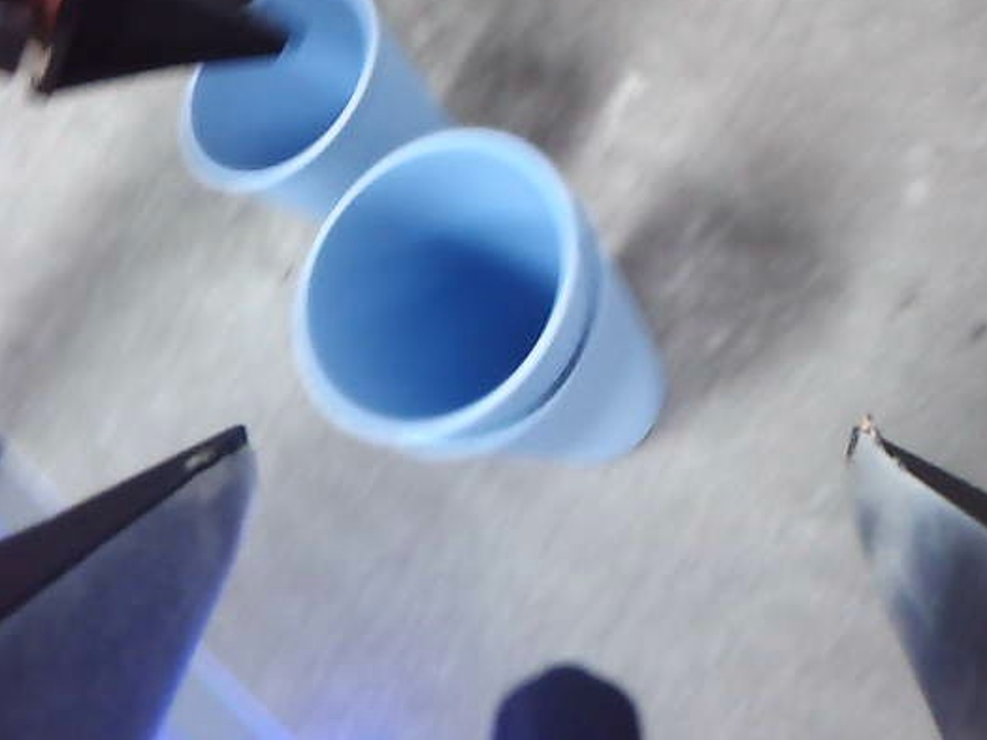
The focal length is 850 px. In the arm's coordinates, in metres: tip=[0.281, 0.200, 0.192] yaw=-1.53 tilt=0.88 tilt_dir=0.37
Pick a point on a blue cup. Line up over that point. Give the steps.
Blue cup: pixel (289, 127)
Spot straight below the gripper: (741, 580)
Offset right in the picture ≈ -0.159 m
Offset up in the picture ≈ 0.176 m
Picture right, in the arm's axes = (cos(yaw), sin(yaw)) = (cos(-1.53), sin(-1.53)) = (0.041, -0.999)
Picture up, in the arm's axes = (-sin(yaw), cos(yaw)) = (0.999, 0.041)
Move = offset right · picture right + offset up · picture up = -0.159 · (0.041, -0.999) + 0.176 · (0.999, 0.041) = (0.169, 0.166) m
Goal = tip + move = (0.281, 0.200) + (0.169, 0.166) = (0.450, 0.366) m
Distance to move = √(0.169² + 0.166²) = 0.237 m
Lined up already (within 0.02 m)? 0.237 ≥ 0.02, so no
